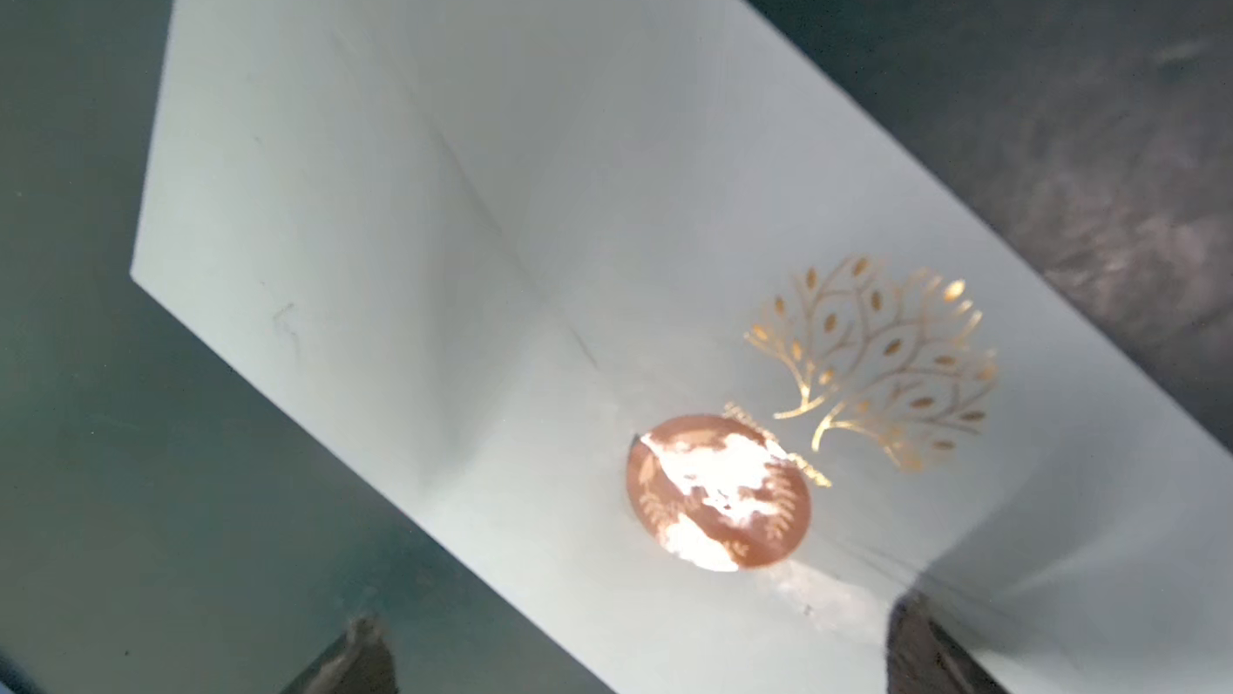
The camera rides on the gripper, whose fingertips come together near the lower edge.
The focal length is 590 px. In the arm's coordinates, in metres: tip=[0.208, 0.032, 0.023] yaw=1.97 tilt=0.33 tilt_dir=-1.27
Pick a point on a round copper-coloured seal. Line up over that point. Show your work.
Round copper-coloured seal: pixel (721, 493)
Where the gripper would land: (657, 580)
Gap right in the image ≈ 0.010 m
Gap up in the image ≈ 0.022 m
Image right, in the arm's axes = (cos(yaw), sin(yaw)) = (cos(1.97), sin(1.97)) = (-0.389, 0.921)
Image up, in the arm's axes = (-sin(yaw), cos(yaw)) = (-0.921, -0.389)
Move = gap right × image right + gap up × image up = 0.010 × (-0.389, 0.921) + 0.022 × (-0.921, -0.389) = (-0.024, 0.001) m
Goal = tip + move = (0.208, 0.032) + (-0.024, 0.001) = (0.184, 0.033) m
Length of the move = √((-0.024)² + 0.001²) = 0.024 m
Lined up already (within 0.02 m)? 0.024 ≥ 0.02, so no
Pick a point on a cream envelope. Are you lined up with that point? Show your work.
Cream envelope: pixel (505, 166)
Where the gripper would land: (657, 580)
Gap right in the image ≈ -0.024 m
Gap up in the image ≈ 0.069 m
Image right, in the arm's axes = (cos(yaw), sin(yaw)) = (cos(1.97), sin(1.97)) = (-0.389, 0.921)
Image up, in the arm's axes = (-sin(yaw), cos(yaw)) = (-0.921, -0.389)
Move = gap right × image right + gap up × image up = -0.024 × (-0.389, 0.921) + 0.069 × (-0.921, -0.389) = (-0.054, -0.049) m
Goal = tip + move = (0.208, 0.032) + (-0.054, -0.049) = (0.154, -0.017) m
Length of the move = √((-0.054)² + (-0.049)²) = 0.073 m
Lined up (within 0.02 m)? 0.073 ≥ 0.02, so no
